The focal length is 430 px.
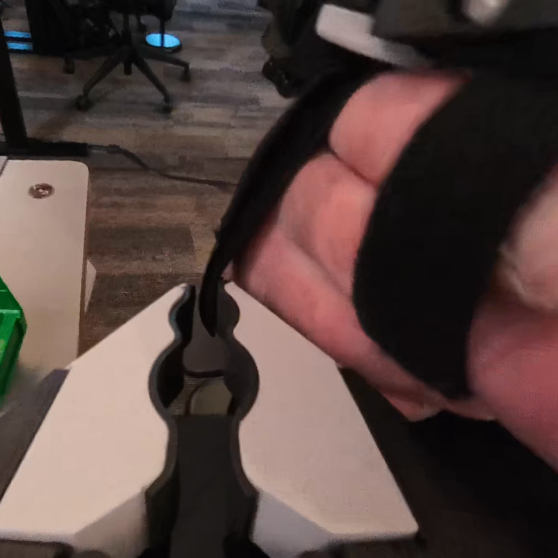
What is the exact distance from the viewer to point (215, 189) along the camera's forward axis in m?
1.856

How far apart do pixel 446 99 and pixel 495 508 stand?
21.2 cm

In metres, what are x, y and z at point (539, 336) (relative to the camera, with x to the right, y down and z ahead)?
(0.038, 0.009, 0.072)

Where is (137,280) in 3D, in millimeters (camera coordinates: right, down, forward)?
(-485, 10, 1393)

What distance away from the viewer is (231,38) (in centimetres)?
308.8

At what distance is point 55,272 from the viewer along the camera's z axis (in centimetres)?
48.0

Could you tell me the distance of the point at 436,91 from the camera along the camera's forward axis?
0.276ft

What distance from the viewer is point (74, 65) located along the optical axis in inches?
93.79

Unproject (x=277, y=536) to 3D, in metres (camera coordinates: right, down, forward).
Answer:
(-0.001, 0.041, 0.065)

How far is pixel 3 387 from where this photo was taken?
344 millimetres

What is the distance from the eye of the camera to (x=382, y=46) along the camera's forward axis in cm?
9.4

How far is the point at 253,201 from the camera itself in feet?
0.410

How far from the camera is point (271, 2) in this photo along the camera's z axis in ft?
0.481
